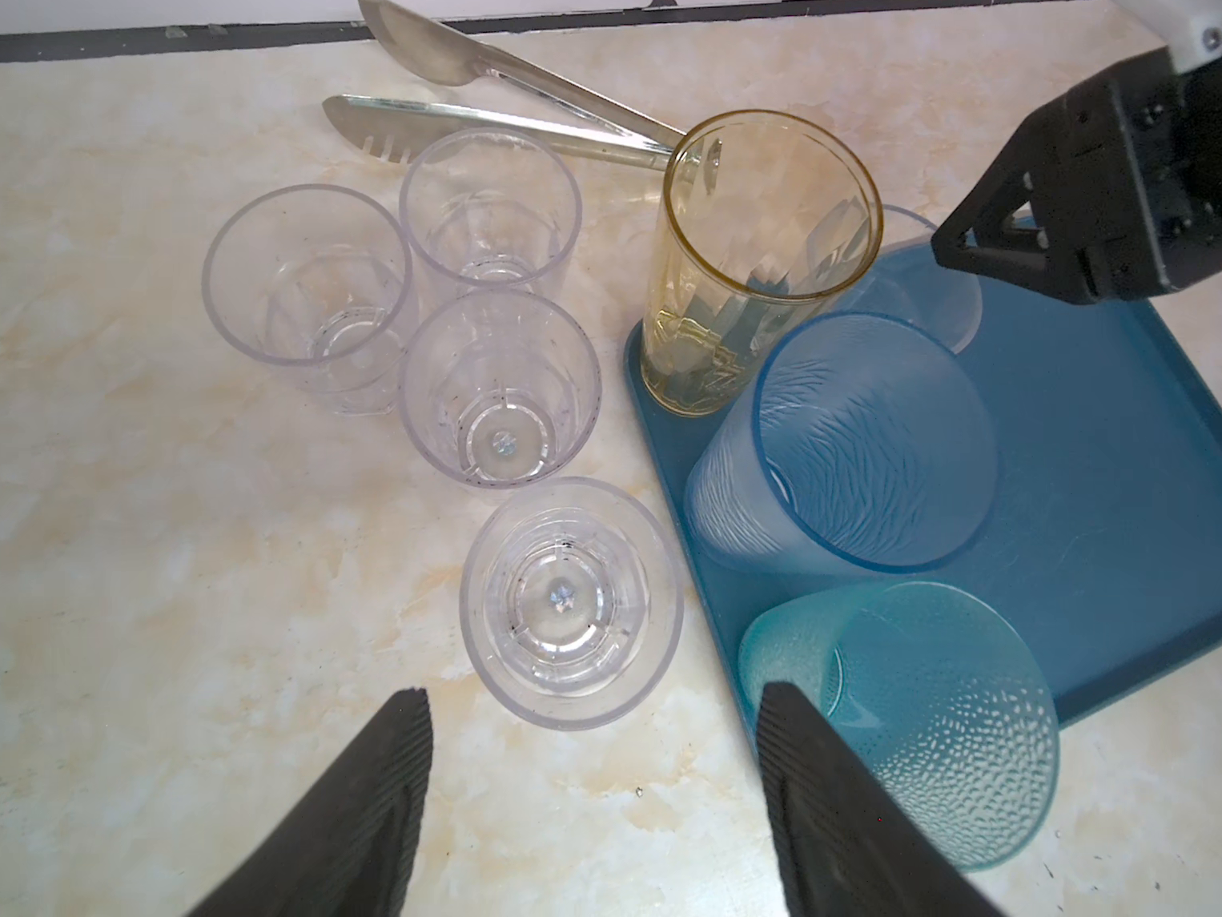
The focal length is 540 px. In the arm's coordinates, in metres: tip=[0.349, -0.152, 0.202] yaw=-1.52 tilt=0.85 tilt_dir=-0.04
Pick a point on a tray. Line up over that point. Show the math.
Tray: at (1139, 548)
Going straight down, the gripper lands at: (549, 670)
Offset right in the image ≈ 0.355 m
Offset up in the image ≈ 0.056 m
Image right, in the arm's axes = (cos(yaw), sin(yaw)) = (cos(-1.52), sin(-1.52)) = (0.051, -0.999)
Image up, in the arm's axes = (-sin(yaw), cos(yaw)) = (0.999, 0.051)
Move = offset right × image right + offset up × image up = 0.355 × (0.051, -0.999) + 0.056 × (0.999, 0.051) = (0.074, -0.352) m
Goal = tip + move = (0.349, -0.152) + (0.074, -0.352) = (0.423, -0.504) m
Length of the move = √(0.074² + (-0.352)²) = 0.360 m
Lined up already (within 0.02 m)? 0.360 ≥ 0.02, so no
